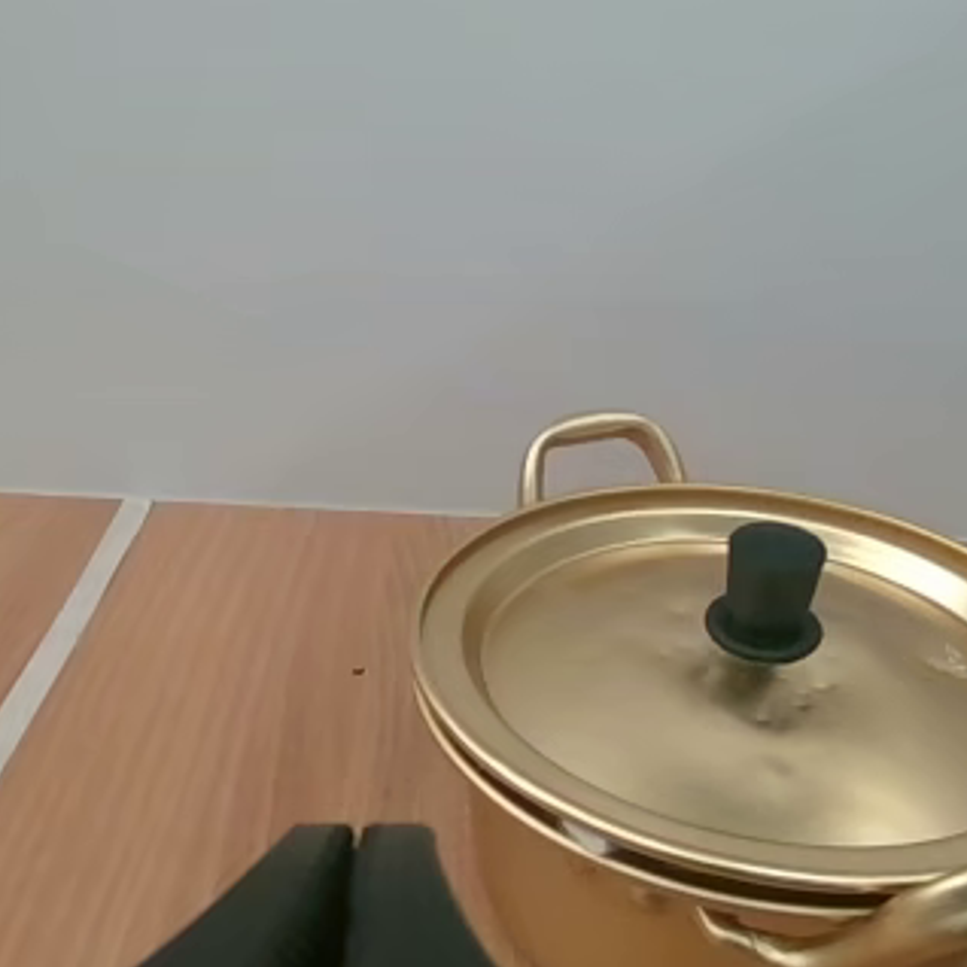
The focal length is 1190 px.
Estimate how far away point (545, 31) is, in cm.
40.1
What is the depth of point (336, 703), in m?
0.384
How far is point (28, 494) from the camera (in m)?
0.500
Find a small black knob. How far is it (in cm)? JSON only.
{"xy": [770, 591], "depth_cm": 27.2}
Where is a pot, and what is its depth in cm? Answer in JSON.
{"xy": [786, 764], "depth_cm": 24.9}
